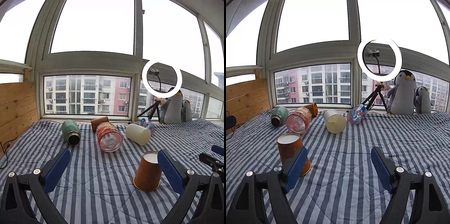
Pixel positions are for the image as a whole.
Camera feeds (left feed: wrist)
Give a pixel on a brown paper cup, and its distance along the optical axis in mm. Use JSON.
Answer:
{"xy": [147, 171], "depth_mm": 186}

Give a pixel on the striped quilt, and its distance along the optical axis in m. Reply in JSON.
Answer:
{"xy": [96, 181], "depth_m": 0.219}

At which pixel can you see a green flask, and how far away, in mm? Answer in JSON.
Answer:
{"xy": [70, 132], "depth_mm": 362}

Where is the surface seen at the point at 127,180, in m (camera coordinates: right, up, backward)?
(0.040, -0.173, -0.227)

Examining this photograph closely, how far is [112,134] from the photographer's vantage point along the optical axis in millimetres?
342

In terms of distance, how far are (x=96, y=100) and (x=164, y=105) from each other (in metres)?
0.491

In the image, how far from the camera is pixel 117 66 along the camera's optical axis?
0.622 meters

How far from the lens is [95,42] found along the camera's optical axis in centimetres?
58.6

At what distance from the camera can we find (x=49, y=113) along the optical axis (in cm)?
69.8

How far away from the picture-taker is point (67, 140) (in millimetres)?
356

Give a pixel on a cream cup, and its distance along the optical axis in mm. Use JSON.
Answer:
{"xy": [137, 133], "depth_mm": 395}

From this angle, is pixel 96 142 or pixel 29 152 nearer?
pixel 29 152

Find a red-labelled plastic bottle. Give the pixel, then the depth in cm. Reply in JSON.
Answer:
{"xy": [109, 138], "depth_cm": 33.9}

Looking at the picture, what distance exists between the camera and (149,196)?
173mm

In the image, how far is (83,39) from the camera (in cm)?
56.8

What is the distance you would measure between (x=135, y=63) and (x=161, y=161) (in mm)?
659

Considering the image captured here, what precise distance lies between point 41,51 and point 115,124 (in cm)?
71.8

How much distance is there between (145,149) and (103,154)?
0.534ft

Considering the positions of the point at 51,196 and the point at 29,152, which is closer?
the point at 51,196

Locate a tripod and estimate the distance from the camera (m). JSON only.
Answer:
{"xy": [155, 107], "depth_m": 0.646}

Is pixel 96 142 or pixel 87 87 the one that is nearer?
pixel 96 142

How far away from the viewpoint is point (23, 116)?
43.9 cm

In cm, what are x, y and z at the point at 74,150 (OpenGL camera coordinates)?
(-13.3, -13.4, -33.9)
